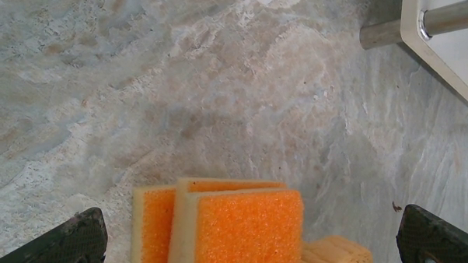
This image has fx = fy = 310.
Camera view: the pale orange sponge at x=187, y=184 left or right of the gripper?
left
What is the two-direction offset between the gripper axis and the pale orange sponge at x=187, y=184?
0.033 m left and 0.032 m down
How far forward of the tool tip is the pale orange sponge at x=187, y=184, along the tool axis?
0.056 m
